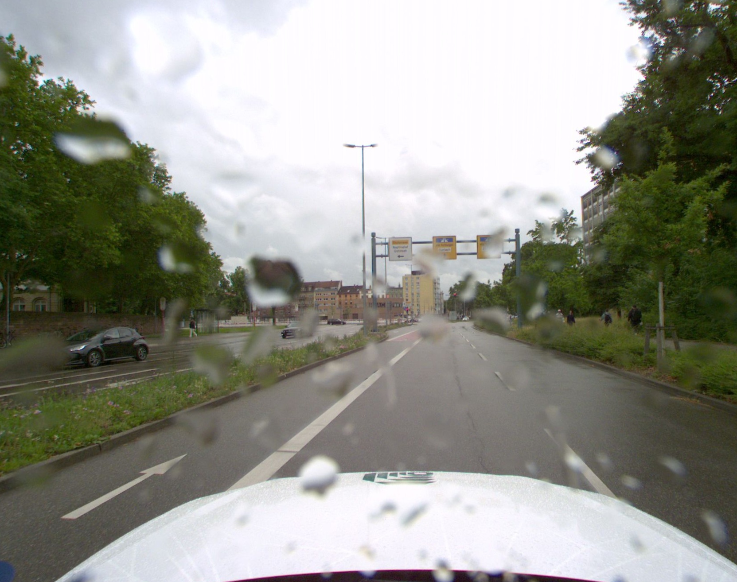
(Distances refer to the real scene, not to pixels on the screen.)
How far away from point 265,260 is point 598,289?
49201 mm

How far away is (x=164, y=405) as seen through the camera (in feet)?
21.7

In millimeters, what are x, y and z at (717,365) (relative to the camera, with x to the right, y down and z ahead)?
(5983, 1255, 6965)

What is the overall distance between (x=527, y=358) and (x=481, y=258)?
17694 millimetres

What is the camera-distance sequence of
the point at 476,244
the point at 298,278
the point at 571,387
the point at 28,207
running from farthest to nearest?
1. the point at 298,278
2. the point at 476,244
3. the point at 28,207
4. the point at 571,387

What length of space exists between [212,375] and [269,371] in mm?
1177

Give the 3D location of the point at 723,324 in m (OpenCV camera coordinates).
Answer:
(14.23, 1.32, 16.35)

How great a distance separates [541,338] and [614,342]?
19.5ft

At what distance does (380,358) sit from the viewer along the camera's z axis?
48.4 ft

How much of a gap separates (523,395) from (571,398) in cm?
82

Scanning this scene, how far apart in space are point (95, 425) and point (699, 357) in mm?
9761

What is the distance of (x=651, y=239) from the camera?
10278 mm

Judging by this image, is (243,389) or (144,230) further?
(144,230)

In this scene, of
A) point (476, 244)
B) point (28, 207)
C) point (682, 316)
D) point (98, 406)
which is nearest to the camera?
point (98, 406)

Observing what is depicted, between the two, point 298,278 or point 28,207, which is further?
point 298,278

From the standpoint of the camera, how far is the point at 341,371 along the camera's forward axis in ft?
37.7

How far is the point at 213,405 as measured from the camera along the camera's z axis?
22.8 feet

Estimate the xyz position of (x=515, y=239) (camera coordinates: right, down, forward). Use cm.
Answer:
(1093, -372, 3134)

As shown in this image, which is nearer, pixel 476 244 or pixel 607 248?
pixel 607 248

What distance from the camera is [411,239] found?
32.1 metres

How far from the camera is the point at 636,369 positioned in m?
10.3

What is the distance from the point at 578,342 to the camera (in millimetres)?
14320

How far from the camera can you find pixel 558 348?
16743mm
